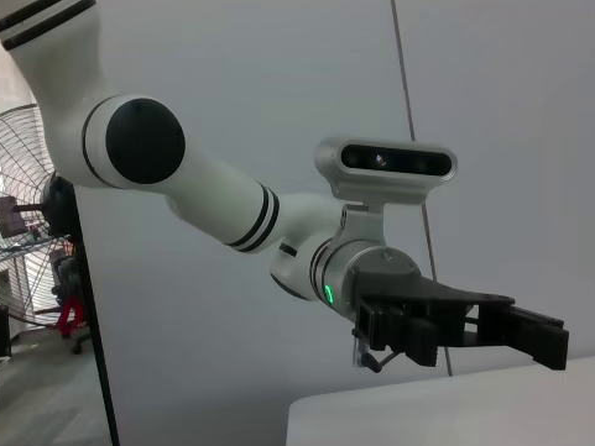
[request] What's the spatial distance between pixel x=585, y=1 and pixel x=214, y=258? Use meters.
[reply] about 0.514 meters
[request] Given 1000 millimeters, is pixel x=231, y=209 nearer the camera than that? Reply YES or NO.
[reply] YES
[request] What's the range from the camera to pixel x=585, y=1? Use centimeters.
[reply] about 85.4 centimeters
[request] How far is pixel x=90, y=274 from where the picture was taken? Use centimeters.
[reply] about 89.2 centimeters
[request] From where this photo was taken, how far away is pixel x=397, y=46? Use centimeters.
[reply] about 85.8 centimeters
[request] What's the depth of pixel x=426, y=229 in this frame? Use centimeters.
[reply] about 88.8 centimeters
